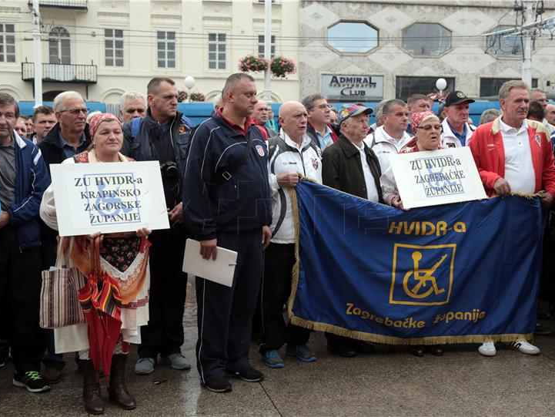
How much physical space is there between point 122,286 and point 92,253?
0.29 meters

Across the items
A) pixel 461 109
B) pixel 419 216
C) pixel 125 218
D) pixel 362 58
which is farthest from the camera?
pixel 362 58

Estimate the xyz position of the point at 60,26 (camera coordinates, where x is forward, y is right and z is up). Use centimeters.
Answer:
(3178, -1095, 917)

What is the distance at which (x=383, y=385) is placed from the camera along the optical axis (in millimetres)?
4511

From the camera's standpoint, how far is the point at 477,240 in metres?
5.25

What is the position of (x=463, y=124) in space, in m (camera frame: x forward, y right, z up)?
(6.29, 1.85, 0.83)

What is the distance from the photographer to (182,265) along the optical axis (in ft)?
16.2

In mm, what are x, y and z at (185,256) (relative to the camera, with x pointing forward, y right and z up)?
(4479, -650, -339)

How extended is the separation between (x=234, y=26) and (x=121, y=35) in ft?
19.1

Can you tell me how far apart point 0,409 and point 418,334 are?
3152 mm

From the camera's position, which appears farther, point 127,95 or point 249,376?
point 127,95

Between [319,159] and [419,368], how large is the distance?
1.85 meters

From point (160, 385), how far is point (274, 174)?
71.9 inches

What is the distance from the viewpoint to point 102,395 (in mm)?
4380

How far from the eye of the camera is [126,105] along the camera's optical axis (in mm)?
6252

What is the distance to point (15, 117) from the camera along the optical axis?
440 cm

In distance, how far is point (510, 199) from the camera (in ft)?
17.4

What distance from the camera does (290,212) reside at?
5.00 metres

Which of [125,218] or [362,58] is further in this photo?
[362,58]

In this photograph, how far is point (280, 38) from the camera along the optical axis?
1326 inches

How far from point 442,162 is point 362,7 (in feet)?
103

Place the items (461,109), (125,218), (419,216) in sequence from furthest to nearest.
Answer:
(461,109), (419,216), (125,218)

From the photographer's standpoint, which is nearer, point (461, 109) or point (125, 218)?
point (125, 218)
